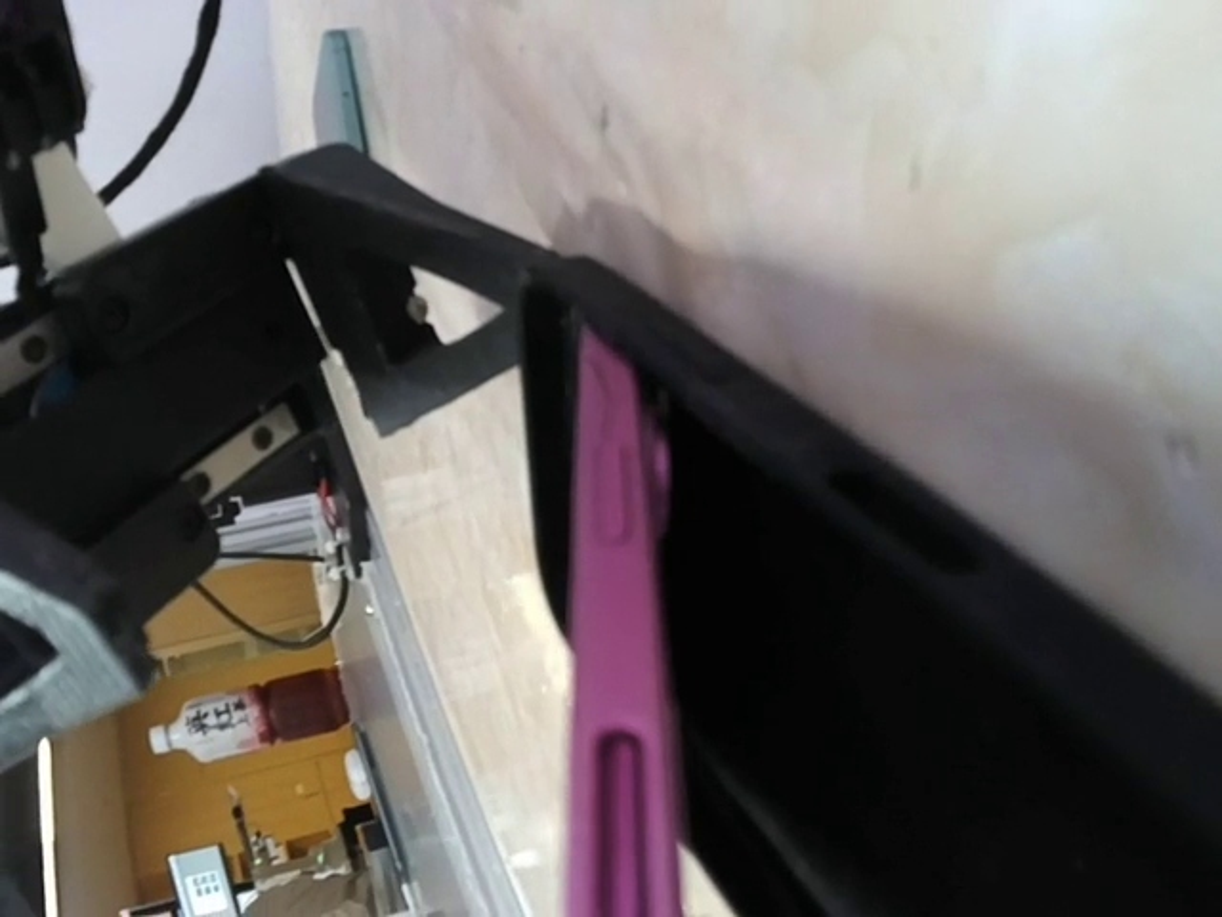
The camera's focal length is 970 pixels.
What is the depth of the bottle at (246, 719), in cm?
108.0
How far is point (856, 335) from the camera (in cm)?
10.2
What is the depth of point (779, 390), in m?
0.12
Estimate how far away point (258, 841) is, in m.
3.38
